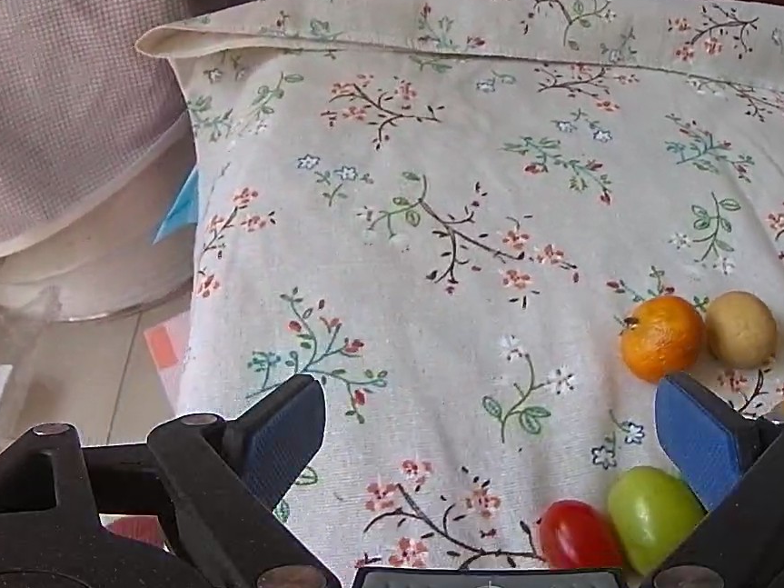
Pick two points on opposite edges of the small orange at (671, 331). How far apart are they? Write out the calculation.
Actual size ~ 3.0 cm
Endpoints: (621, 354), (702, 318)
Apparent size = sqrt((702 - 621)**2 + (354 - 318)**2) = 89 px
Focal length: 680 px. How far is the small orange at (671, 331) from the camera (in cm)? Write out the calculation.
Distance = focal length * actual size / apparent size = 680 * 3.0 / 89 = 22.9 cm
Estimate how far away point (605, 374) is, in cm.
23.4
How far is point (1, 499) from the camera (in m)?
0.067
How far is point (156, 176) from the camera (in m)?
0.512
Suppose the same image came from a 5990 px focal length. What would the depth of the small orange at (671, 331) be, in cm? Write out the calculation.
Distance = focal length * actual size / apparent size = 5990 * 3.0 / 89 = 201.9 cm
